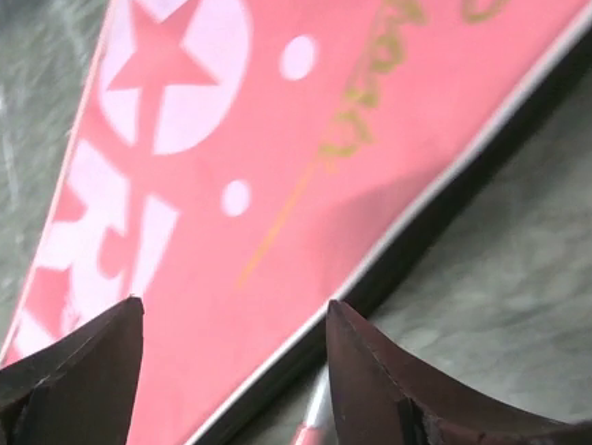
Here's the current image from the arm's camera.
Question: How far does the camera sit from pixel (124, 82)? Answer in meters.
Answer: It's roughly 0.268 m from the lens.

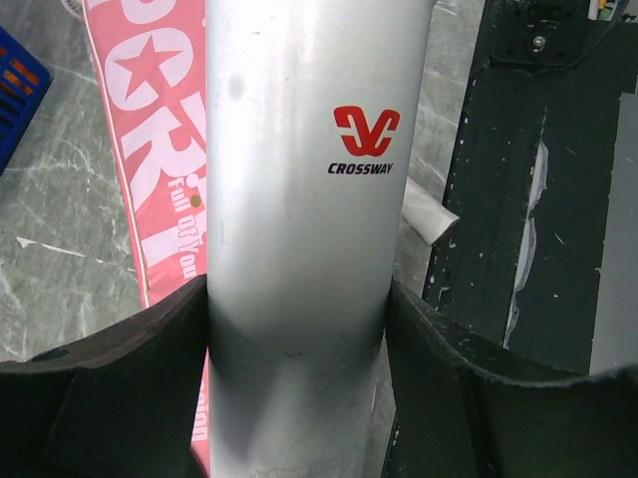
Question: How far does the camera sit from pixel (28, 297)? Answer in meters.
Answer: It's roughly 0.399 m from the lens.

